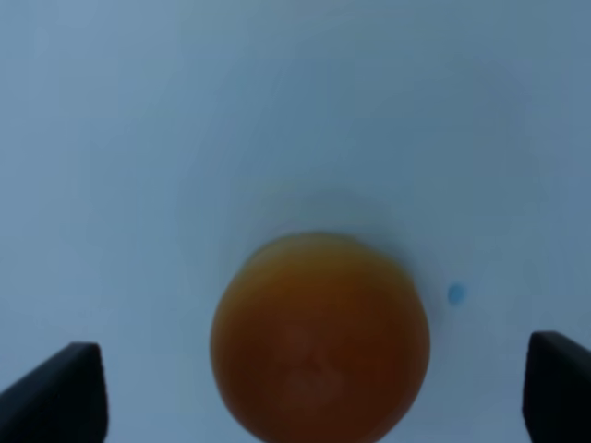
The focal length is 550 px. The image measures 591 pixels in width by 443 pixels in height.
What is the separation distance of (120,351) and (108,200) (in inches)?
2.26

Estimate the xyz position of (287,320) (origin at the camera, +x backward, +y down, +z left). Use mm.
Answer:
(-158, 27, 2)

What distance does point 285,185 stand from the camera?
19.1 centimetres

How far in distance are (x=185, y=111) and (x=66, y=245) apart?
63 mm

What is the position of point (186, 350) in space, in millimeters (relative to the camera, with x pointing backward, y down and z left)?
(-208, 47, 40)

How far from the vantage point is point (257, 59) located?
0.584 ft

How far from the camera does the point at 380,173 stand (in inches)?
7.53

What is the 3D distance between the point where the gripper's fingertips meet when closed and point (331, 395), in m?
0.041

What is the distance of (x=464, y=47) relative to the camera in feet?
0.593

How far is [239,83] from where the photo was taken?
0.180 m

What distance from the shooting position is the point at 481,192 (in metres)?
0.194

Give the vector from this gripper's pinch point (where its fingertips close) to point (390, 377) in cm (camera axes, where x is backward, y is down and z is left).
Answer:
(-4.3, 1.4, -2.3)

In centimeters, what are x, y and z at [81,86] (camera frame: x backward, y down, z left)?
(-17.7, -4.4, 6.7)

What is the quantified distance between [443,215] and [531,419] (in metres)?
0.091

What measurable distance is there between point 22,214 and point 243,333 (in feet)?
0.298

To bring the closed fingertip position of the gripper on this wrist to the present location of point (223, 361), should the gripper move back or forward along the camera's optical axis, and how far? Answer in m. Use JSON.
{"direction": "forward", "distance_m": 0.042}

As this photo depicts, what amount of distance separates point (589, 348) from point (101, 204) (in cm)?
18.6

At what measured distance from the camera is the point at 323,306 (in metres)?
0.160

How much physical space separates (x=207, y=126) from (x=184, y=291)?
6.0cm

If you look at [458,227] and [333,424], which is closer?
[333,424]

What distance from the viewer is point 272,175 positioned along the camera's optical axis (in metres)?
0.190

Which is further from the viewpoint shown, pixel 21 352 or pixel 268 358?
pixel 21 352

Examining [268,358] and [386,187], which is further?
[386,187]

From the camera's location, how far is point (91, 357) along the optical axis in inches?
4.47

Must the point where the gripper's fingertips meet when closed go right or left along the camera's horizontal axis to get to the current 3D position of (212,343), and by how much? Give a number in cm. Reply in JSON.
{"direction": "left", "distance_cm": 2.9}
